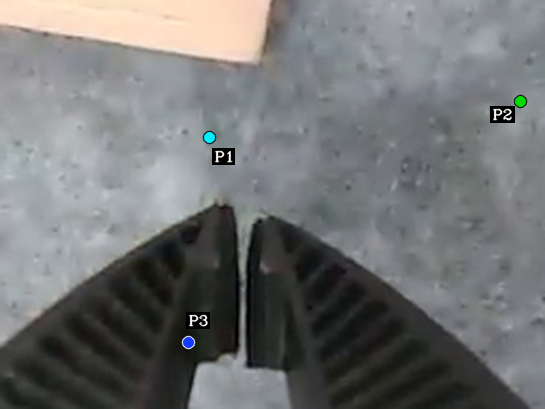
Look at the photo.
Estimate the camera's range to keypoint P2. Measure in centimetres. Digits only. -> 14.7
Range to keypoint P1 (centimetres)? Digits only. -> 14.5
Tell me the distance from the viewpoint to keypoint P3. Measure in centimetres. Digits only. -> 11.6
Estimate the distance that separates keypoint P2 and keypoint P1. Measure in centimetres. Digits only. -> 4.9
